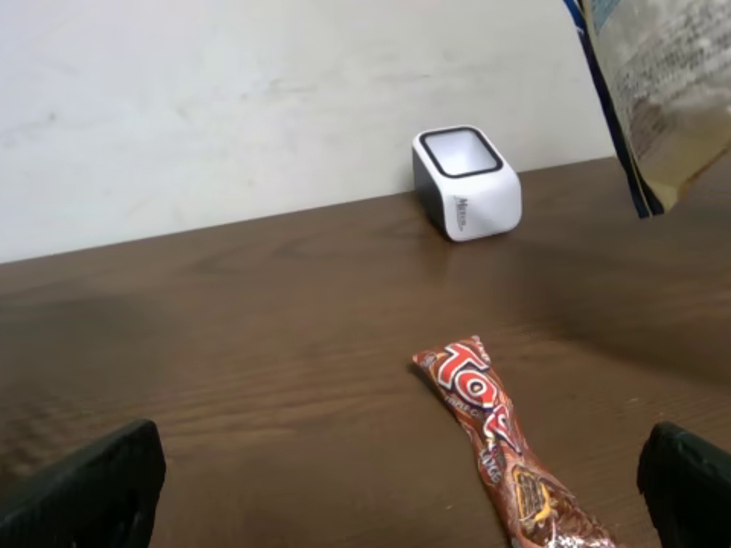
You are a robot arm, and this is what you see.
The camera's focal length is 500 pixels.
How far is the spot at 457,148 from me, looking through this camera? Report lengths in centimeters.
Its depth is about 52.9 cm.
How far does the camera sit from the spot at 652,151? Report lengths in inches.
I'd say 9.0 in.
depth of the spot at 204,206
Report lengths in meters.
0.589 m from the camera.
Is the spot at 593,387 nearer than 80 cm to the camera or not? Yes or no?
yes
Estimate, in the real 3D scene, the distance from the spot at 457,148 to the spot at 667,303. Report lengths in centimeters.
About 25.9 cm apart.
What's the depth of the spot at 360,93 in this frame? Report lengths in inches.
Somewhere near 22.5 in.
